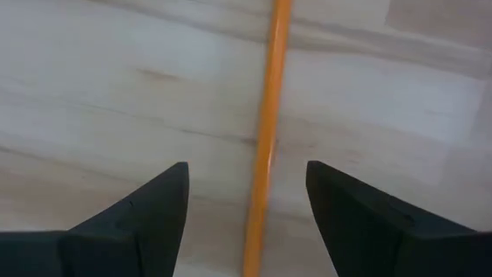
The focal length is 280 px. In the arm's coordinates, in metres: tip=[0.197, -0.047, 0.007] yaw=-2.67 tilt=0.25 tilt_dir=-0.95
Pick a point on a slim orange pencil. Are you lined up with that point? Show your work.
Slim orange pencil: at (269, 121)
Where the gripper would land: (245, 156)
Error right in the image ≈ 0.011 m
Error up in the image ≈ 0.017 m
Image right, in the arm's axes = (cos(yaw), sin(yaw)) = (cos(-2.67), sin(-2.67)) = (-0.891, -0.454)
Image up, in the arm's axes = (-sin(yaw), cos(yaw)) = (0.454, -0.891)
Move = error right × image right + error up × image up = 0.011 × (-0.891, -0.454) + 0.017 × (0.454, -0.891) = (-0.002, -0.020) m
Target = tip + move = (0.197, -0.047) + (-0.002, -0.020) = (0.195, -0.067) m
Distance to move = √((-0.002)² + (-0.020)²) = 0.02010 m
Lined up (within 0.02 m)? 0.02010 ≥ 0.02, so no
